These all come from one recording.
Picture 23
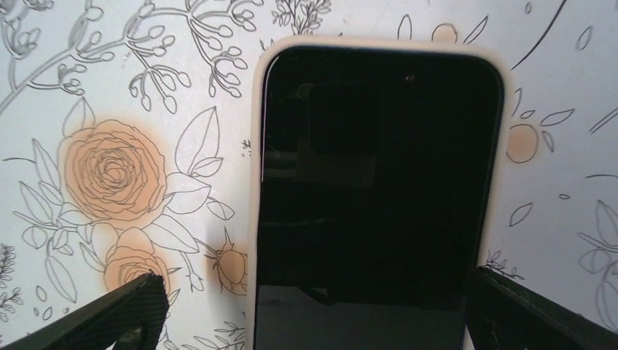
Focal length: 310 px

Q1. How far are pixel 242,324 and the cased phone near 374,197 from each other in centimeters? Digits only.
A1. 7.1

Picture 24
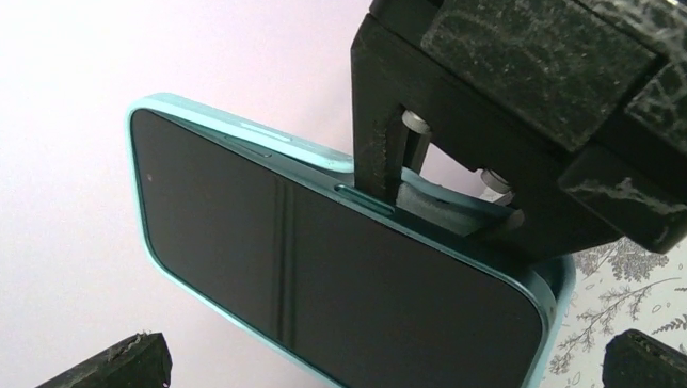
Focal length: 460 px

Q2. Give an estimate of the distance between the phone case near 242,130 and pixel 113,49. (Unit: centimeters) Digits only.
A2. 30.5

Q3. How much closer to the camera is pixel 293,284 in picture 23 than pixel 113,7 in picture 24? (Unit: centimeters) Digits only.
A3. 26.8

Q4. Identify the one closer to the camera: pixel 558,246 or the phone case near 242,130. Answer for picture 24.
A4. pixel 558,246

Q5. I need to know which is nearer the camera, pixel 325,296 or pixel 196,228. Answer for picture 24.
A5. pixel 325,296

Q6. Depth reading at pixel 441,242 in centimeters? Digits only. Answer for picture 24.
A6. 10.5

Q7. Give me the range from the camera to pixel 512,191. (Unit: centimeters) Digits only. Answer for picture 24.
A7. 9.0

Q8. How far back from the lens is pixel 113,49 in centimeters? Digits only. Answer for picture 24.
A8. 38.3

